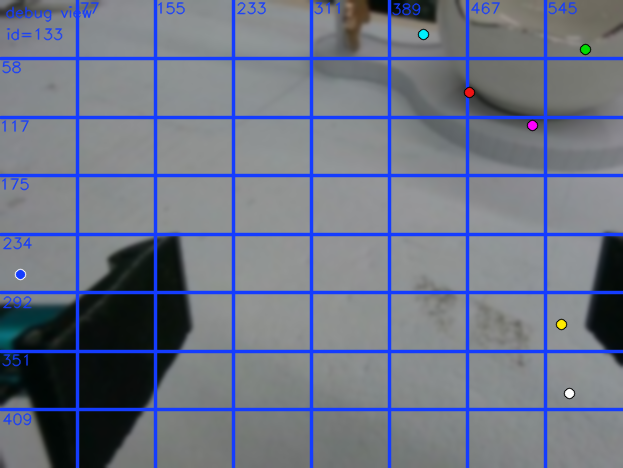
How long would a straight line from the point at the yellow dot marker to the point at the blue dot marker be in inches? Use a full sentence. Measured point to point, the point at the yellow dot marker and the point at the blue dot marker are 9.4in apart.
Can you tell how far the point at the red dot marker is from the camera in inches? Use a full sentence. Relative to the camera, the point at the red dot marker sits at a depth of 10.8in.
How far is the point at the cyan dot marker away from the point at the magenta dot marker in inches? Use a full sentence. The point at the cyan dot marker and the point at the magenta dot marker sit about 7.3in from each other.
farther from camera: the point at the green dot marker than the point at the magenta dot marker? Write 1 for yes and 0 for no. 0
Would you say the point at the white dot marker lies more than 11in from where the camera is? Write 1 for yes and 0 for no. 0
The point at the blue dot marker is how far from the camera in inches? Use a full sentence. The distance from the camera to the point at the blue dot marker is 7.9in.
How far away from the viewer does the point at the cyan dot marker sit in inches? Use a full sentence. The range from the camera to the point at the cyan dot marker is 15.1in.
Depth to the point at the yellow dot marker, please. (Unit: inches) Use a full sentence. In this image, the depth of the point at the yellow dot marker is roughly 6.5in.
